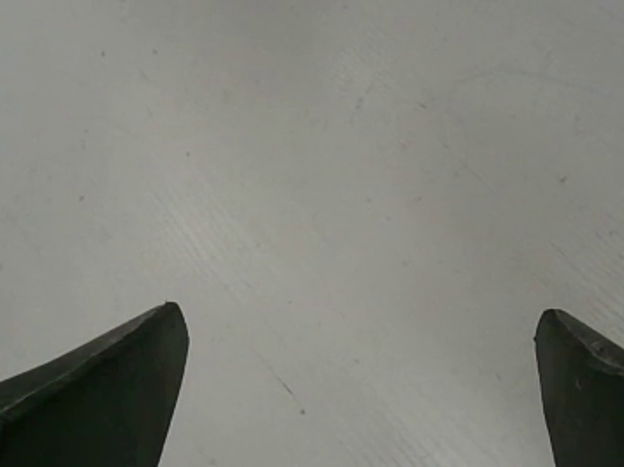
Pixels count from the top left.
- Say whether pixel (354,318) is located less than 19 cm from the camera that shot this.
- No
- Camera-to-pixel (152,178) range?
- 39.0 cm
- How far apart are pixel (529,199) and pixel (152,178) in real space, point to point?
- 20.6 cm
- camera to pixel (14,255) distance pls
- 42.1 cm
